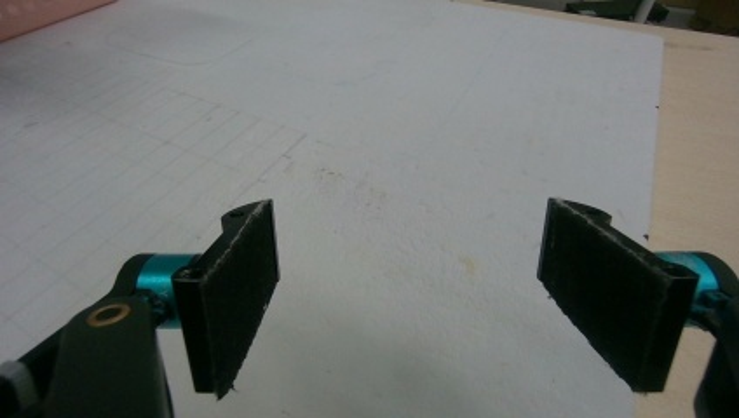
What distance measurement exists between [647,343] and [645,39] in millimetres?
361

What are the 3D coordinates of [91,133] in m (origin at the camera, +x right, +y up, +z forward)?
(-0.188, 0.052, 0.254)

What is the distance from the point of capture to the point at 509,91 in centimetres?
27.2

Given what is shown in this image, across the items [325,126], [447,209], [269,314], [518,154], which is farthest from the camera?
[325,126]

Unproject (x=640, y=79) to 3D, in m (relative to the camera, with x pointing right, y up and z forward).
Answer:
(0.203, 0.097, 0.279)

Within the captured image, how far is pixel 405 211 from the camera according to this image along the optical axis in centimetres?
19.6

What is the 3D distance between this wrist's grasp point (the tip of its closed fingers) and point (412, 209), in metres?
0.086

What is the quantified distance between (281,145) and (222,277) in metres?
0.174

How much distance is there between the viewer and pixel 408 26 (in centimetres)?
35.3

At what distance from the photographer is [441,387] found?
137mm

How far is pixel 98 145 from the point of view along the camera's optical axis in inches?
9.60

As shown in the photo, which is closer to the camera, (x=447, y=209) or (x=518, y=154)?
(x=447, y=209)

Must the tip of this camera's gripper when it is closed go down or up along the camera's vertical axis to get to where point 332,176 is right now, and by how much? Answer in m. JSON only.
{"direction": "up", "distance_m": 0.027}

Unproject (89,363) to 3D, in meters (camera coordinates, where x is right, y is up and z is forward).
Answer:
(-0.038, -0.021, 0.051)

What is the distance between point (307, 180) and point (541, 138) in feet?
0.479

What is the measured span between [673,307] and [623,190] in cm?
16.4

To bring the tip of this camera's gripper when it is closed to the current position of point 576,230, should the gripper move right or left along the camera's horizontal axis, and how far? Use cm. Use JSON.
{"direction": "right", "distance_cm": 3.9}

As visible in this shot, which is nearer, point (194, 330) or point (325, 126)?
point (194, 330)

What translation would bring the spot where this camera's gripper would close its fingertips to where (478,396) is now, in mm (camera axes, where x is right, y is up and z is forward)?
(31, -59, 23)

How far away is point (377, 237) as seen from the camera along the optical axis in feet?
0.608

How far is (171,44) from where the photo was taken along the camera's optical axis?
1.139 ft

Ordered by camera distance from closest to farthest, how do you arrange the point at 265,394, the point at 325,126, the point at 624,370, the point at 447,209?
the point at 624,370
the point at 265,394
the point at 447,209
the point at 325,126

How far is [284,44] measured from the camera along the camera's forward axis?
0.338 metres

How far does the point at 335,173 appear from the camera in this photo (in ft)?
0.714

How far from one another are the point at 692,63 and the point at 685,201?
19.2 cm

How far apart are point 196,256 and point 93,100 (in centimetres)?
28.5

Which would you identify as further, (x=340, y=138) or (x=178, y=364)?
(x=340, y=138)
